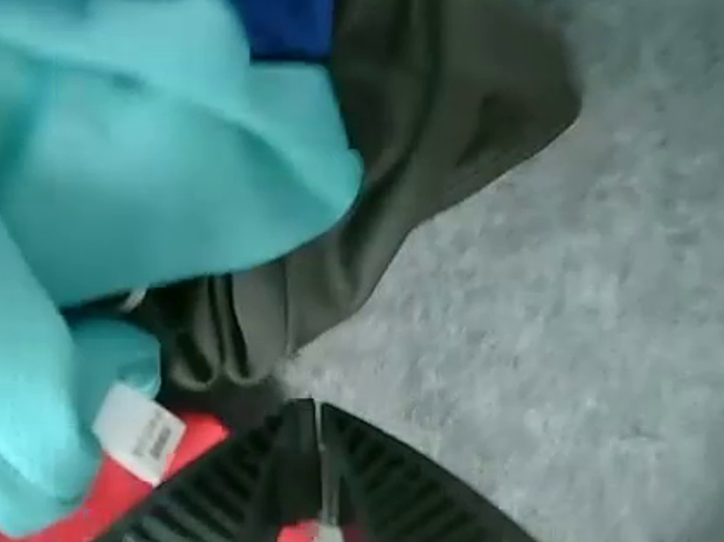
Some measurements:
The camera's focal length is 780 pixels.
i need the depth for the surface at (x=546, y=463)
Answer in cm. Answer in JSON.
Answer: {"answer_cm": 21.6}
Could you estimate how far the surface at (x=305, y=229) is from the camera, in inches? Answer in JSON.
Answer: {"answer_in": 6.4}
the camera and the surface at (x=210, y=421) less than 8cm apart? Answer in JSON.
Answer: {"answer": false}
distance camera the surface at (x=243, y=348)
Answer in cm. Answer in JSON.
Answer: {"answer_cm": 19.2}
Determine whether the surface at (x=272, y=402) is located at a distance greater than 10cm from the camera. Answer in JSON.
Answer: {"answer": true}
